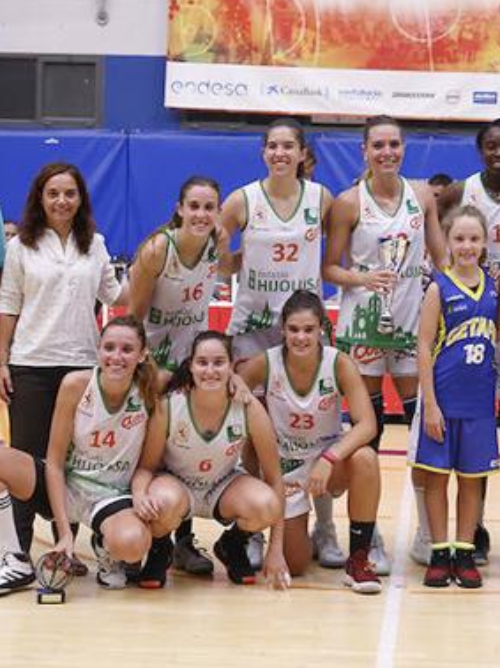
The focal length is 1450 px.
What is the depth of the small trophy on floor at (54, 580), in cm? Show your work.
Edge pixels: (53, 550), (53, 604)
True span ≈ 18.2 cm
Apparent span = 604 − 550 = 54 px
Distance from the camera = focal length × true span ÷ apparent span = 1450 × 18.2 ÷ 54 = 488.7 cm
